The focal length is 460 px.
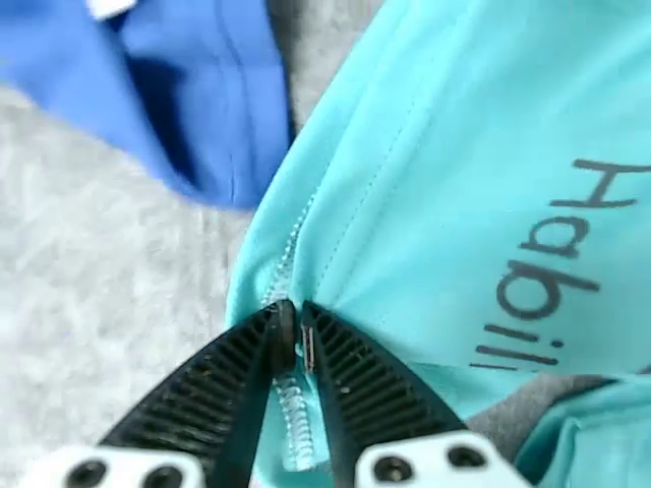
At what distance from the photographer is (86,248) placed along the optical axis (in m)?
0.14

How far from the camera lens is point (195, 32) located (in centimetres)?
11.8

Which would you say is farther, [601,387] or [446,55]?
[601,387]

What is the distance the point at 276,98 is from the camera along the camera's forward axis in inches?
4.99

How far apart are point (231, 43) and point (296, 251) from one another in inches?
2.26

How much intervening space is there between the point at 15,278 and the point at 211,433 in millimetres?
104

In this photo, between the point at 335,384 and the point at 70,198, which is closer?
the point at 335,384

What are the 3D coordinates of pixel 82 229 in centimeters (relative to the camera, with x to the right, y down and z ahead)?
(-7.0, -0.3, 14.2)

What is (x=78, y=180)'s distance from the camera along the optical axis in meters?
0.14

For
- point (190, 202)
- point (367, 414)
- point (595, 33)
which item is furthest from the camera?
point (190, 202)

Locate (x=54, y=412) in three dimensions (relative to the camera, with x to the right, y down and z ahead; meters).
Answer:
(-0.091, 0.062, 0.164)

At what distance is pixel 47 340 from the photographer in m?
0.15

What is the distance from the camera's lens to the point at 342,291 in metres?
0.13

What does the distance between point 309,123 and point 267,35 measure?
0.03m

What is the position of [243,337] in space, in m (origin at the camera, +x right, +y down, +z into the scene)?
(-0.017, 0.024, 0.113)

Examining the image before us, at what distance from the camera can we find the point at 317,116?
0.12 metres

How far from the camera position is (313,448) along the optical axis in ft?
0.46

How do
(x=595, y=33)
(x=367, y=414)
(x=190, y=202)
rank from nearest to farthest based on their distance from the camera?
1. (x=367, y=414)
2. (x=595, y=33)
3. (x=190, y=202)

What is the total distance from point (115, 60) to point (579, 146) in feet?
0.38

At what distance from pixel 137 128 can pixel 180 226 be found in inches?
1.34

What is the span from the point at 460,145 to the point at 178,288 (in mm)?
94

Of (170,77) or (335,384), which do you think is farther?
(170,77)

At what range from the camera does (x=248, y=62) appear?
0.12 meters
